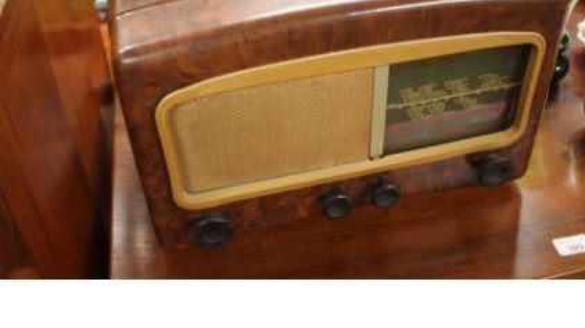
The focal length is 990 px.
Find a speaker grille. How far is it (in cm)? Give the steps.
Location: (272, 130)
Edges: (172, 152), (370, 108)
Size in pixels = √((370 - 172)² + (152 - 108)²) = 203 px
Actual size ≈ 20.9 cm
Depth = focal length · actual size / size in pixels = 990 · 20.9 / 203 = 101.9 cm
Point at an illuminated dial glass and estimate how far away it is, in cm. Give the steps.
Location: (453, 97)
Edges: (386, 122), (526, 68)
Size in pixels = √((526 - 386)² + (122 - 68)²) = 150 px
Actual size ≈ 16.3 cm
Depth = focal length · actual size / size in pixels = 990 · 16.3 / 150 = 107.6 cm
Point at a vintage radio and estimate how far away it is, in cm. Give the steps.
Location: (329, 61)
Edges: (121, 98), (562, 24)
Size in pixels = √((562 - 121)² + (98 - 24)²) = 447 px
Actual size ≈ 46.2 cm
Depth = focal length · actual size / size in pixels = 990 · 46.2 / 447 = 102.3 cm
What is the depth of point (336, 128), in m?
1.04
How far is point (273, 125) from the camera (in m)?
1.01
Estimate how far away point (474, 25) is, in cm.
99.4
